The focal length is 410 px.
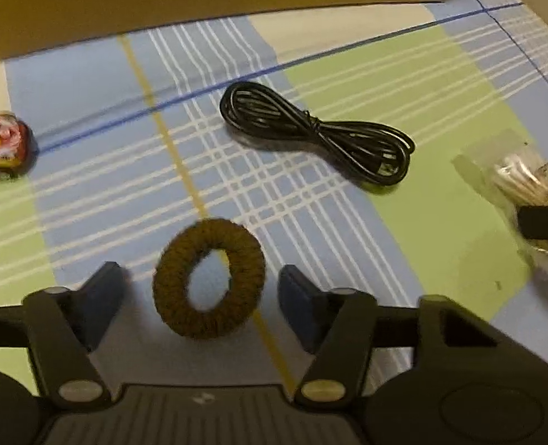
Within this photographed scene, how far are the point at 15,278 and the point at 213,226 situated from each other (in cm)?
8.7

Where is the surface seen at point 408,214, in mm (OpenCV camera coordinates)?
(67, -3, 198)

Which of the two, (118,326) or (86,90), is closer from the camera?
(118,326)

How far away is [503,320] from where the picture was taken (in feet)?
0.61

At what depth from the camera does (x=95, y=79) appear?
0.621 ft

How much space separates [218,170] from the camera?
7.34 inches

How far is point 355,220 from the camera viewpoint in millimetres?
191

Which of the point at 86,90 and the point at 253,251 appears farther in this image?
the point at 86,90

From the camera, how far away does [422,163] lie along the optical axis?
21.2cm

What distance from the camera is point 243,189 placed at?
0.18 metres

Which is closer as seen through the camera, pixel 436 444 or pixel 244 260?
pixel 436 444

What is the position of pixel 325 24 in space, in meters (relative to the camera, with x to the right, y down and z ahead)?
(0.036, -0.121, 0.237)

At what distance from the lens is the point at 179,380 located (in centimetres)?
15.0

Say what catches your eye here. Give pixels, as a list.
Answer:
- coiled black cable [318, 133]
- brown hair ring [209, 279]

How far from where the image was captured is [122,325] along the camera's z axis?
153 mm

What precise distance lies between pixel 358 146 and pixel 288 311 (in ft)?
0.28

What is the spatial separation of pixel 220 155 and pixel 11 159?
3.80 inches

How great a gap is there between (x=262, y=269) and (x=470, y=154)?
5.68 inches
